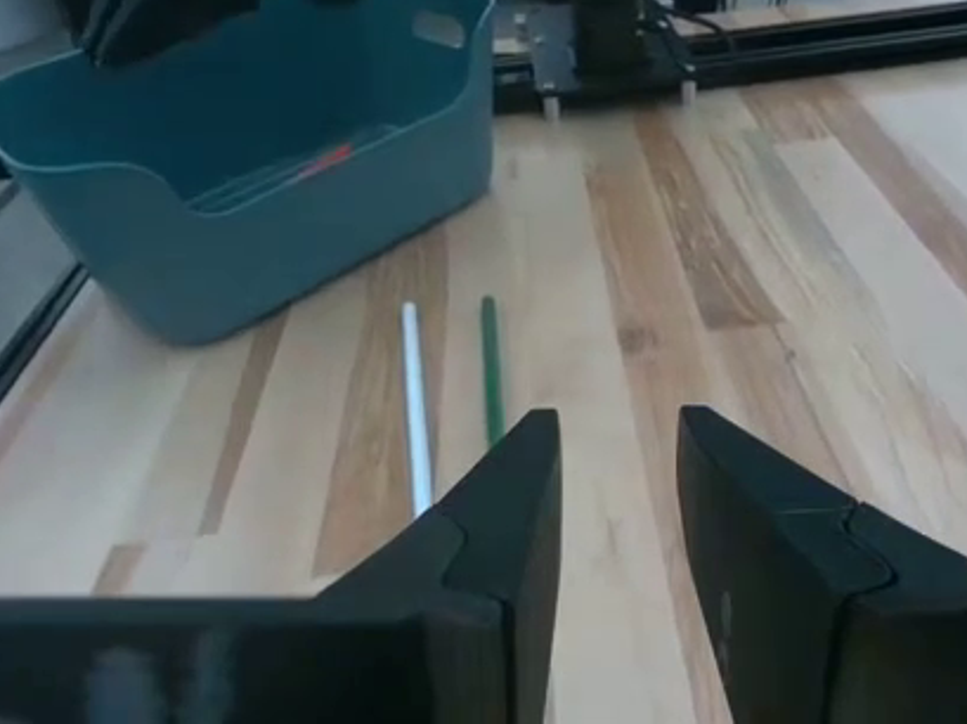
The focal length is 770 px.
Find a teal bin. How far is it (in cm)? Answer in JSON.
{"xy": [225, 166], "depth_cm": 54.1}
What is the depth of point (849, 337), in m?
0.370
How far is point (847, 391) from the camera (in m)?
0.342
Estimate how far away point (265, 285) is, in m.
0.409
